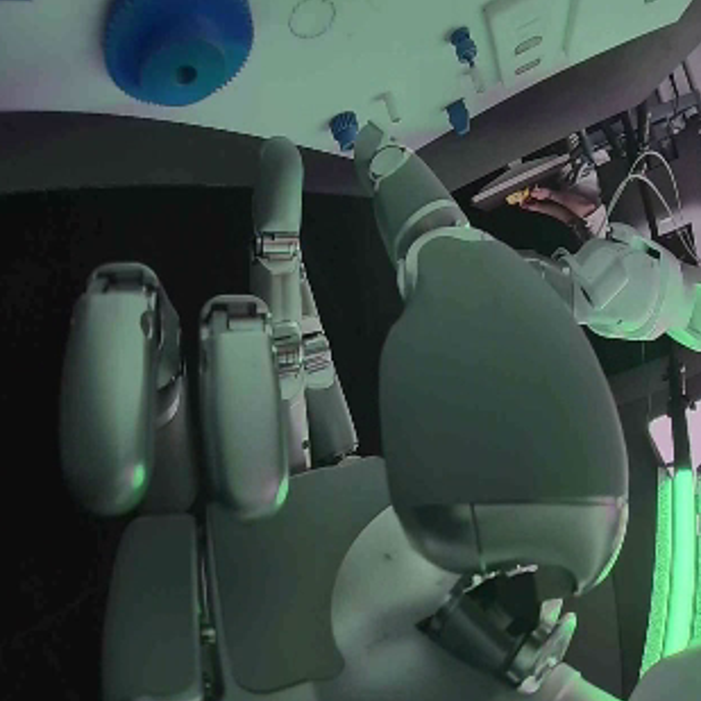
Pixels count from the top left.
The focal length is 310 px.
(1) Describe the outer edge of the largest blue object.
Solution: ridged with small teeth
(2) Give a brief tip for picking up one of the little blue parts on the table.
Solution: pinch it gently with the fingertips
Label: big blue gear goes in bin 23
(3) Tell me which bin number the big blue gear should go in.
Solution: bin 23
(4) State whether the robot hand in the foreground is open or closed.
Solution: The hand is partly open, with the thumb and index finger extended and apart while other fingers are curled.
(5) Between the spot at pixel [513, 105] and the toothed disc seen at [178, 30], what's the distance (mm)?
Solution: 357
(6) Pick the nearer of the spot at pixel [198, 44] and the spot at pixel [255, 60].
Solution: spot at pixel [198, 44]
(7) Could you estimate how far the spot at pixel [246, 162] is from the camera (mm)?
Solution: 228
